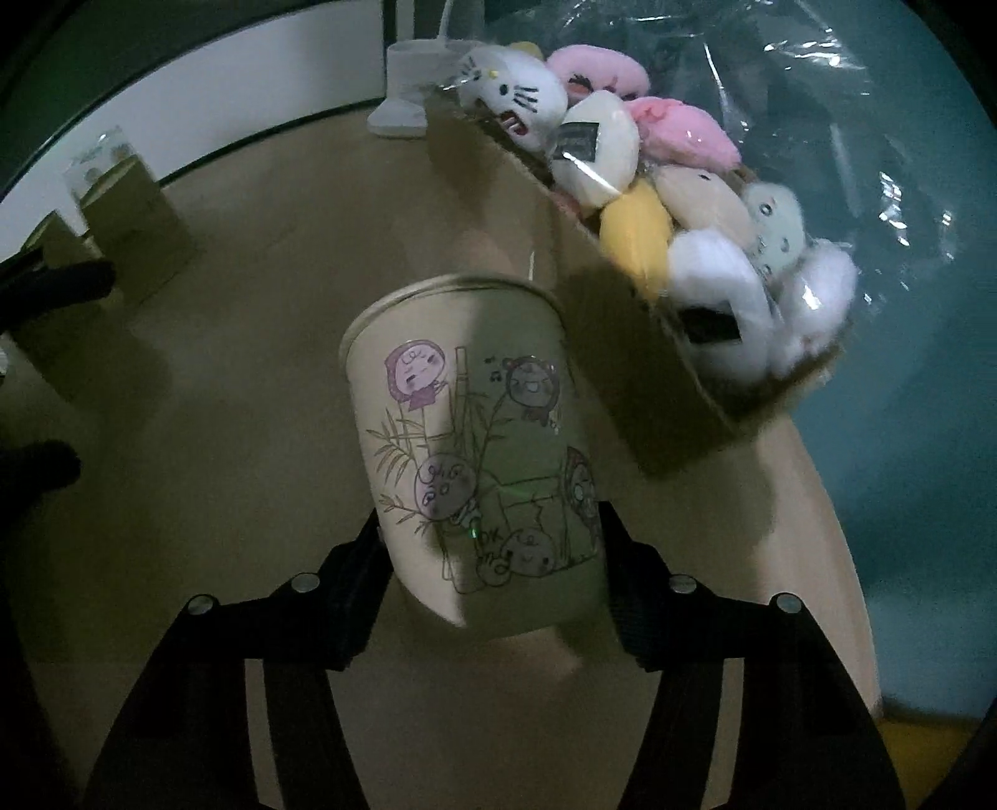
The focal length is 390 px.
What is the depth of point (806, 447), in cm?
17.2
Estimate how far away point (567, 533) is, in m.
0.08
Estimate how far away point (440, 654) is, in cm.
12.0
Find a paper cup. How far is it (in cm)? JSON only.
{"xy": [474, 437], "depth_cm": 8.0}
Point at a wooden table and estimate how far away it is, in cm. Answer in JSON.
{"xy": [237, 386], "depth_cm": 15.4}
